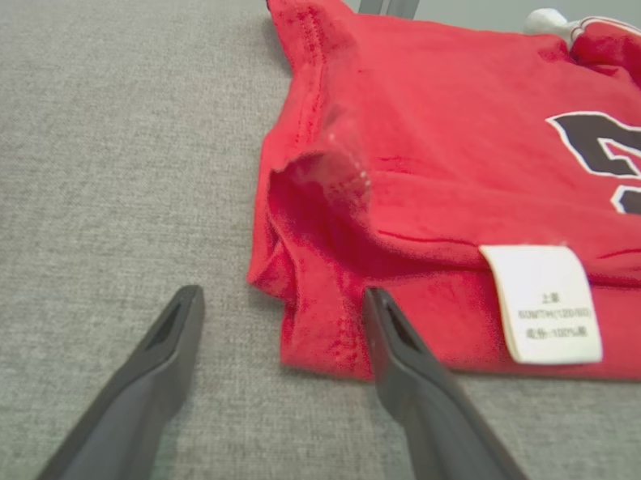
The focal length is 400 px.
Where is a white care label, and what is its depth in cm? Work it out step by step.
Pixel: (550, 324)
Endpoints: (528, 245), (561, 363)
Apparent size = √((561 − 528)² + (363 − 245)²) = 123 px
True size ≈ 3.1 cm
Distance from the camera = focal length × true size ÷ apparent size = 400 × 3.1 ÷ 123 = 10.1 cm
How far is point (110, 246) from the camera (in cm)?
11.6
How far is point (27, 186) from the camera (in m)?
0.127
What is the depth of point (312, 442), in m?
0.091
